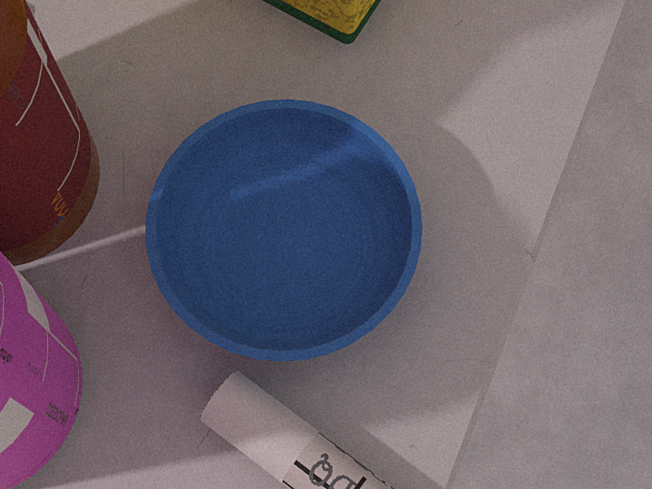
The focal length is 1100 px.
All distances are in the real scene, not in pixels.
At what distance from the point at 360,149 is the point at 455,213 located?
38 millimetres

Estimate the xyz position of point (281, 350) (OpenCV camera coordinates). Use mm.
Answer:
(-13, 31, 323)

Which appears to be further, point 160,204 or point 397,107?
point 397,107

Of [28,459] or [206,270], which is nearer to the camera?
[28,459]

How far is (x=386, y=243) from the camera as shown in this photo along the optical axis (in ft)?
1.12

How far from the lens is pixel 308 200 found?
35.2cm

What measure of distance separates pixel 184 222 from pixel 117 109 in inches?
2.02

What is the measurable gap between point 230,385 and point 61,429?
0.05 metres

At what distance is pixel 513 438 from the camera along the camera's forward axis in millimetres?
1248

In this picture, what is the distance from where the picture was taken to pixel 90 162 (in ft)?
1.13

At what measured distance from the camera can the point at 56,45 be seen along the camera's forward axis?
374 mm

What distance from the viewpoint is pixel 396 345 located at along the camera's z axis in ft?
1.12

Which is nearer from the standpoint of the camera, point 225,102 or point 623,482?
point 225,102

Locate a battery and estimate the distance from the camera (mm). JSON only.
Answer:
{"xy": [282, 439], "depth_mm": 314}

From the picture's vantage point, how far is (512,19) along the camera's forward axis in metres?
0.38

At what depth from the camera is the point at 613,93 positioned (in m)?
1.38

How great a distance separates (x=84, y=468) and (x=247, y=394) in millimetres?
56

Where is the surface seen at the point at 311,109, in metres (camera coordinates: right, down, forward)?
(-0.004, -0.042, 0.341)
